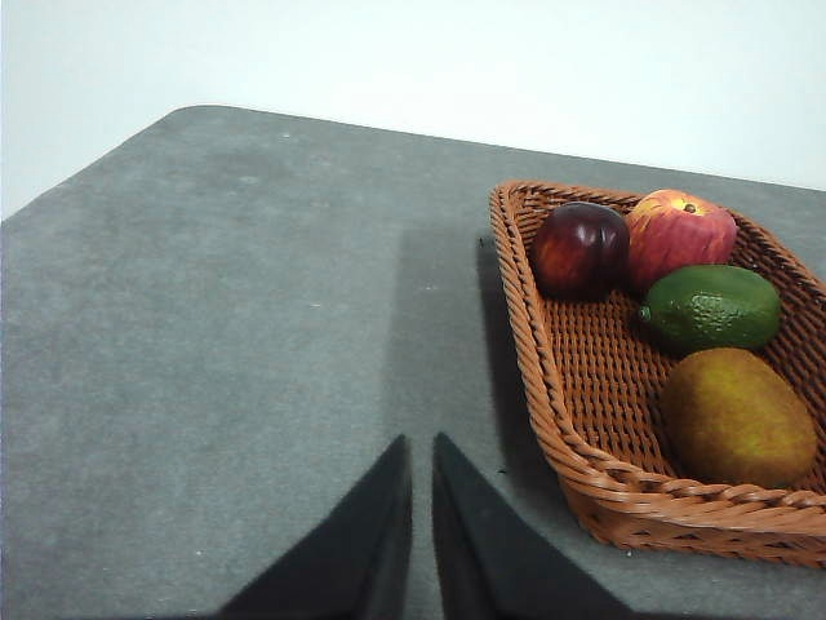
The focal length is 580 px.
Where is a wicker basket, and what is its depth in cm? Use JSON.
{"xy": [587, 446], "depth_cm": 20.4}
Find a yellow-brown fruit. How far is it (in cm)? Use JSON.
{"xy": [738, 416], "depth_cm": 25.1}
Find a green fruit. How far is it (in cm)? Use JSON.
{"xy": [713, 306], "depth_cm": 32.8}
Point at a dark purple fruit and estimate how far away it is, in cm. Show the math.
Pixel: (581, 249)
Opposite edges: (580, 202), (580, 300)
Span in pixels = 300 - 202 = 98 px
Real span ~ 6.4 cm
Depth = focal length * real span / span in pixels = 580 * 6.4 / 98 = 37.9 cm
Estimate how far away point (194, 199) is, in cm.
46.7
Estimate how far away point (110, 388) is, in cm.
28.2
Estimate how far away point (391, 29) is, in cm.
63.9
